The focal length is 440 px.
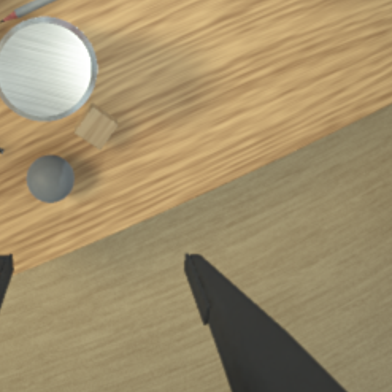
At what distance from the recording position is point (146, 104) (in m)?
0.389

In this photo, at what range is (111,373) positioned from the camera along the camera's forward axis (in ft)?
4.823

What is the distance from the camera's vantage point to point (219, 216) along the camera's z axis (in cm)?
133.7

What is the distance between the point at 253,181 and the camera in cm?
132.3

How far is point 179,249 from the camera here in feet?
4.416

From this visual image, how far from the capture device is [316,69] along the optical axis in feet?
1.368

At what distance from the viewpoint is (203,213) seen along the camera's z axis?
1321mm

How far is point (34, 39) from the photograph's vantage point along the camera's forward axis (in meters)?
0.237

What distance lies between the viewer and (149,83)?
15.09 inches
